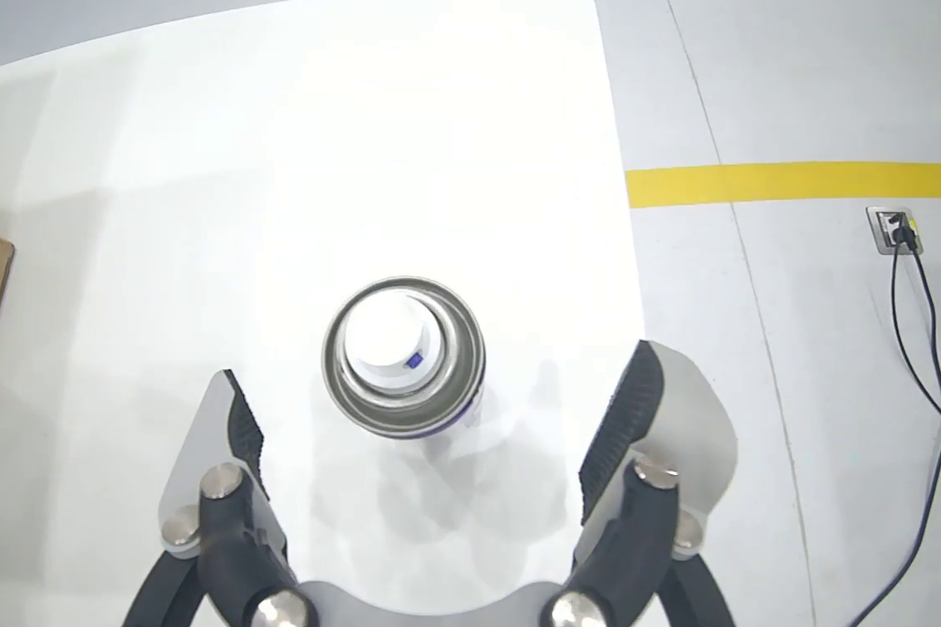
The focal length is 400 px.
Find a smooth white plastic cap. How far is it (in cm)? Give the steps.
Location: (391, 342)
Edges: (344, 333), (441, 349)
Apparent size = √((441 - 344)² + (349 - 333)²) = 98 px
Physical size ≈ 2.2 cm
Distance from the camera = focal length · physical size / apparent size = 400 · 2.2 / 98 = 9.0 cm
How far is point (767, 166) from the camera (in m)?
0.90
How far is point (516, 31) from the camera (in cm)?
24.0
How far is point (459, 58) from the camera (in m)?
0.24
